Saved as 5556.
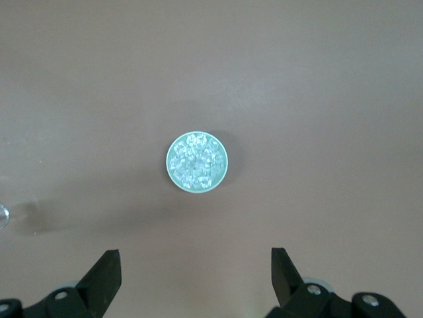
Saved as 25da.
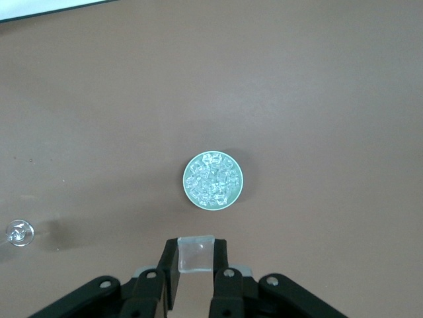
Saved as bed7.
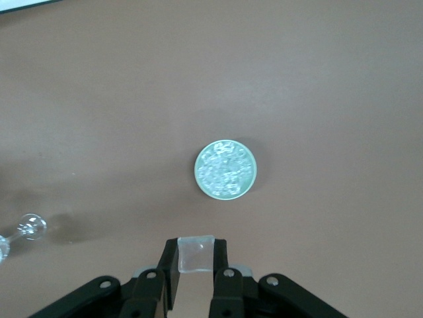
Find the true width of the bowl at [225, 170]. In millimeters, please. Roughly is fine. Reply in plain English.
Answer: The bowl at [225, 170] is approximately 138 mm in width.
